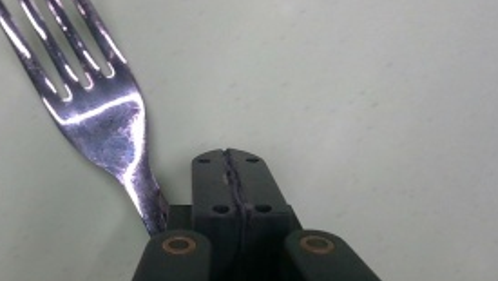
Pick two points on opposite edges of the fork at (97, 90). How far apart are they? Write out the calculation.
True span ≈ 2.4 cm
Opposite edges: (53, 116), (130, 71)
Apparent span = √((130 − 53)² + (116 − 71)²) = 89 px
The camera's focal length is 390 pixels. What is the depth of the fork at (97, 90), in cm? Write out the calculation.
Depth = focal length × true span / apparent span = 390 × 2.4 / 89 = 10.5 cm
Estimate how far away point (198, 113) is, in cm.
10.9
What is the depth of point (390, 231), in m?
0.115
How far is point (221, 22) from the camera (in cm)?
10.9
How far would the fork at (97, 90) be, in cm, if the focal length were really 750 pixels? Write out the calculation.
Depth = focal length × true span / apparent span = 750 × 2.4 / 89 = 20.2 cm
